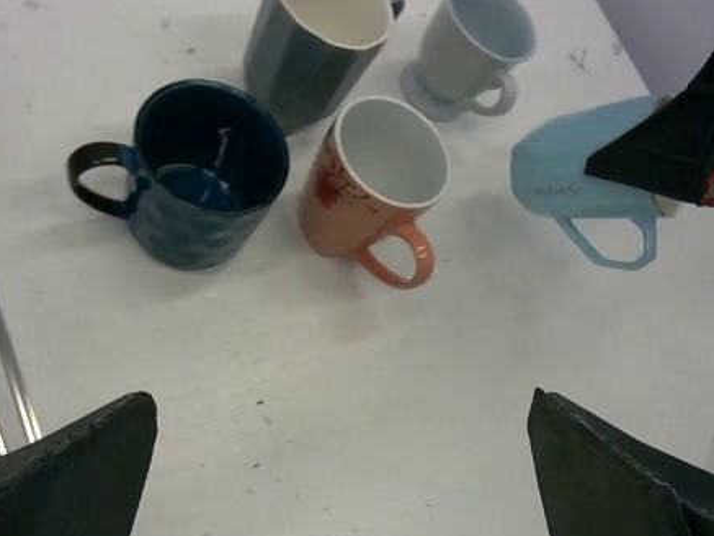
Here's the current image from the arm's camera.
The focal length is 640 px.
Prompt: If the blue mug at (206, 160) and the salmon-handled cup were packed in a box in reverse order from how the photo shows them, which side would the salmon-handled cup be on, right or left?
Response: left

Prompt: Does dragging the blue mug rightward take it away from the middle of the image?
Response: no

